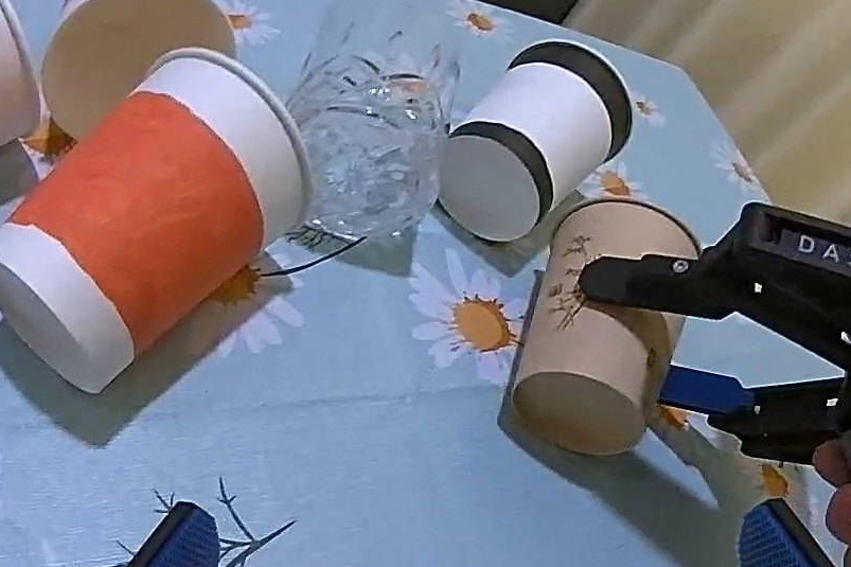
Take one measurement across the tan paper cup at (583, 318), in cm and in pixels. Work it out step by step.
Real span: about 5.6 cm
Edges: (534, 303), (675, 348)
Span in the image = sqrt((675 - 534)^2 + (348 - 303)^2) = 148 px
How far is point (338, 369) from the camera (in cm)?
22.7
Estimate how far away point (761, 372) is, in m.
0.363
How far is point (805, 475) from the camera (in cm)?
33.3
